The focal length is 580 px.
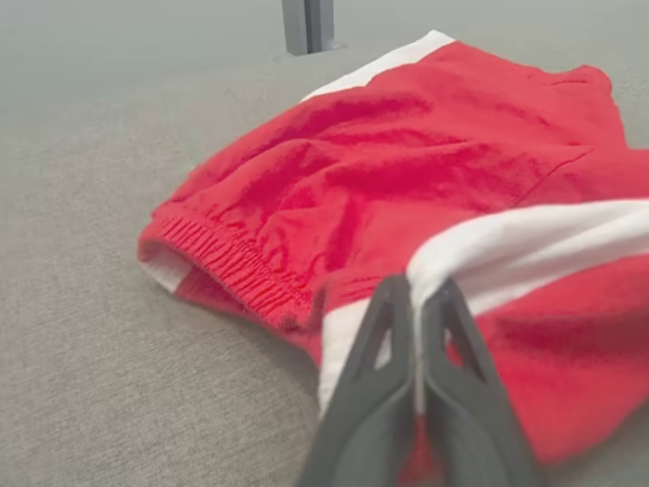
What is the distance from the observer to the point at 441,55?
0.379 metres

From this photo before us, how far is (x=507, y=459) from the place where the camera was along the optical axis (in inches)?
2.54

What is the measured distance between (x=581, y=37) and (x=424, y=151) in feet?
0.934

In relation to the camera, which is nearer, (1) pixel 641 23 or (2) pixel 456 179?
(2) pixel 456 179

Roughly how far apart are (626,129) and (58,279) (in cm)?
32.1

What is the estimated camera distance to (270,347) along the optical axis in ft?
0.763

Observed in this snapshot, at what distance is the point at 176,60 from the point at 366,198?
0.508m

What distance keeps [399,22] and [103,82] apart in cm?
38.1

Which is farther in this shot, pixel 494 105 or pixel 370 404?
pixel 494 105

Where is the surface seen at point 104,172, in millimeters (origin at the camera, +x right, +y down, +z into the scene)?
(-113, -38, 332)

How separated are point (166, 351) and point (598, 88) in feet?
0.987

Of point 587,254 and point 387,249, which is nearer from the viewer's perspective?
point 587,254

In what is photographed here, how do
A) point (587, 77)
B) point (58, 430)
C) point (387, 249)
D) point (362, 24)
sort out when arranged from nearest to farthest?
point (58, 430) < point (387, 249) < point (587, 77) < point (362, 24)

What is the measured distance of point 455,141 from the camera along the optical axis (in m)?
0.303

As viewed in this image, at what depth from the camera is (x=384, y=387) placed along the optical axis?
0.258ft

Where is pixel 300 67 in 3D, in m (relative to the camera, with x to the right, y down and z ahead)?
(-0.016, -0.127, 0.433)

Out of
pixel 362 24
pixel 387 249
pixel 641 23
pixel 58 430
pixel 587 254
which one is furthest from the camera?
pixel 362 24

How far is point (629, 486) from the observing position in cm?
18.9

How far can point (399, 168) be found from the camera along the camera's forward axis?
279mm

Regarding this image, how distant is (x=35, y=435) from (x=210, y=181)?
0.374 feet

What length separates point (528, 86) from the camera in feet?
1.187

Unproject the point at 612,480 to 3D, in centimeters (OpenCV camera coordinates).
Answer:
(10.0, 8.3, 19.0)

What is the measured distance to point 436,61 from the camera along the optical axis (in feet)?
1.231
